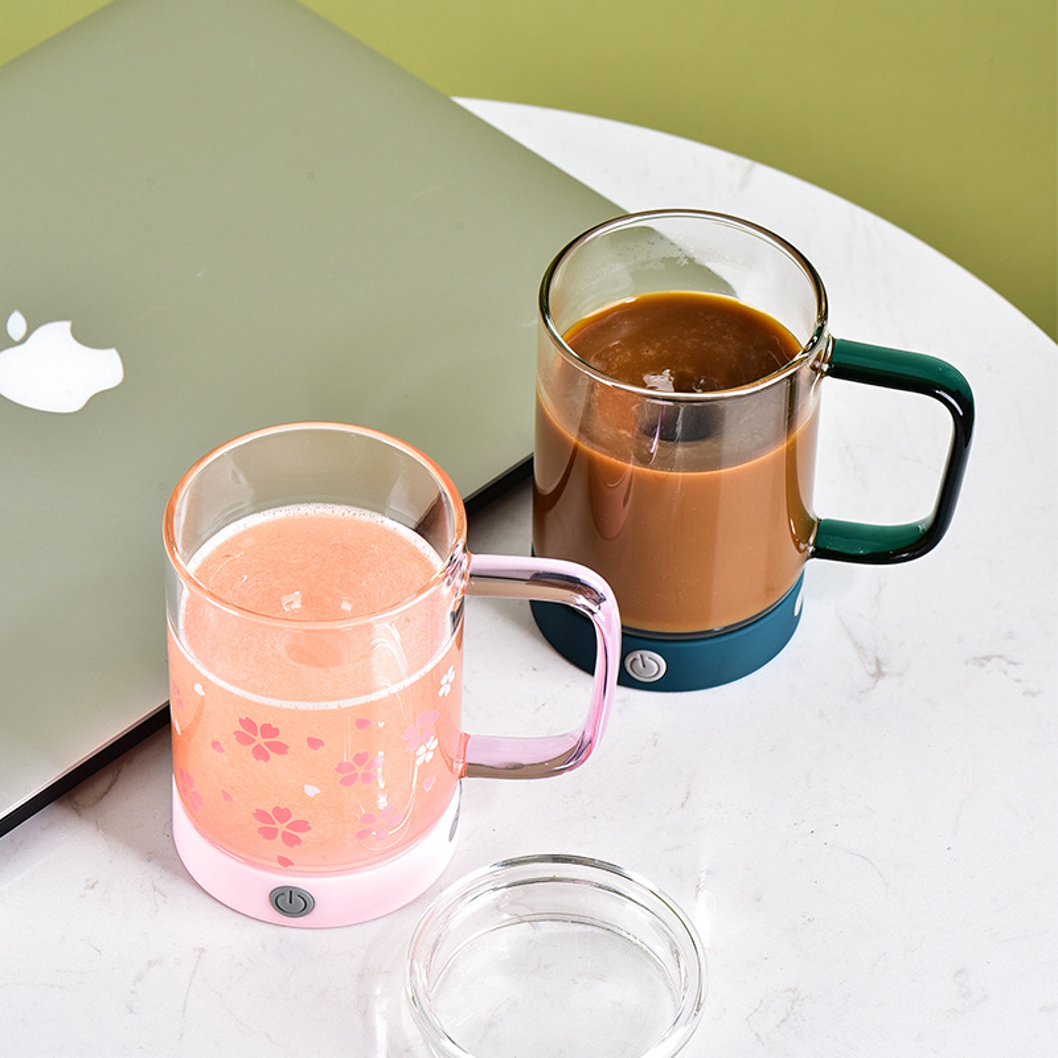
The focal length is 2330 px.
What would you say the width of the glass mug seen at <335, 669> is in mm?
123 mm
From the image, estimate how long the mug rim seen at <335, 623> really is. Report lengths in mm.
82 mm
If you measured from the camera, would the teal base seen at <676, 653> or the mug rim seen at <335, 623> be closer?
The mug rim
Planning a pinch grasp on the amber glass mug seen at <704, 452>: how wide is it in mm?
129 mm
